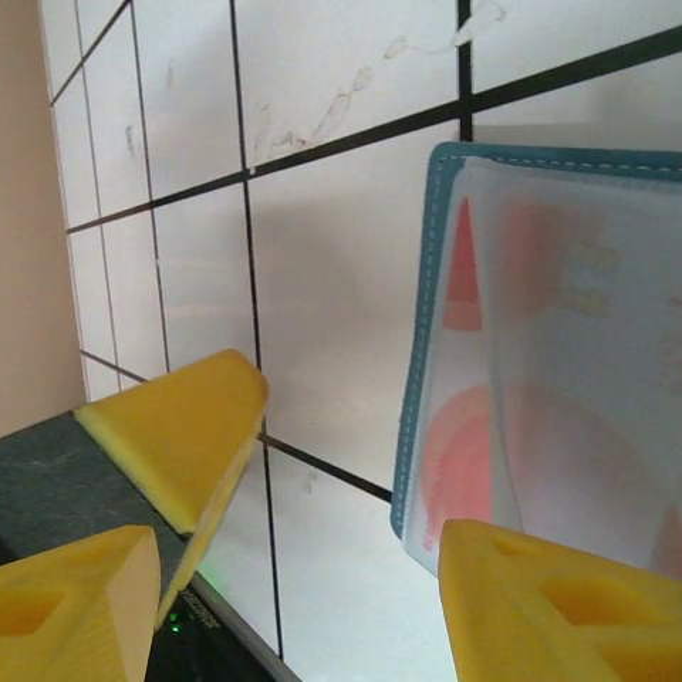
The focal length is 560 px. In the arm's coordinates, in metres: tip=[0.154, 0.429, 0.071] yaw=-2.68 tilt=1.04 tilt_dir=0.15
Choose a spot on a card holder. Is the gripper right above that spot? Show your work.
Card holder: at (415, 355)
Where the gripper would land: (501, 480)
Gap right in the picture: about -0.031 m
Gap up in the picture: about 0.021 m
Picture right, in the arm's axes = (cos(yaw), sin(yaw)) = (cos(-2.68), sin(-2.68)) = (-0.895, -0.445)
Picture up, in the arm's axes = (-sin(yaw), cos(yaw)) = (0.445, -0.895)
Move = gap right * picture right + gap up * picture up = -0.031 * (-0.895, -0.445) + 0.021 * (0.445, -0.895) = (0.037, -0.005) m
Target = tip + move = (0.154, 0.429) + (0.037, -0.005) = (0.191, 0.424) m
Length of the move = sqrt(0.037^2 + (-0.005)^2) = 0.037 m
Lined up (within 0.02 m)? 0.037 >= 0.02, so no
